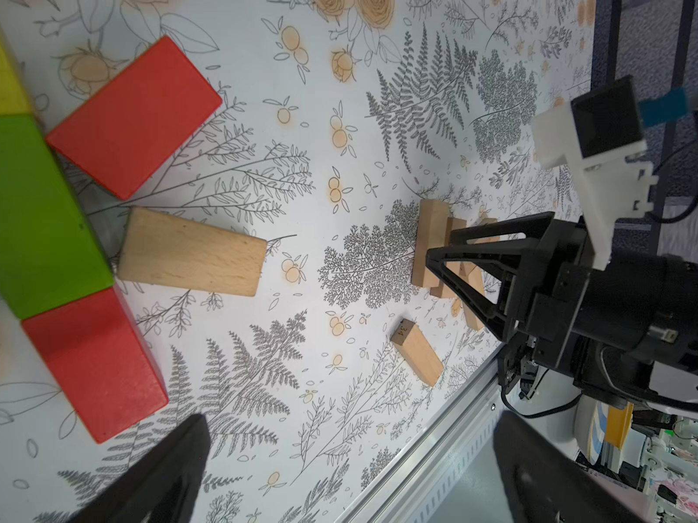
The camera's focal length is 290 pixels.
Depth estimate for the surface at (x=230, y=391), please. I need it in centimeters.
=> 18.4 centimeters
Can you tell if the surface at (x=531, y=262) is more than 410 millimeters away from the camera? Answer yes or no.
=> no
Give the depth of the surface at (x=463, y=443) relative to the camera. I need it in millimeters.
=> 388 millimeters
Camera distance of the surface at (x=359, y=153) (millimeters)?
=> 216 millimeters
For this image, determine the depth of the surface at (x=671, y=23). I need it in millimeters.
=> 459 millimeters
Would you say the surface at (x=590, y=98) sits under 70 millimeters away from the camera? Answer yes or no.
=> no
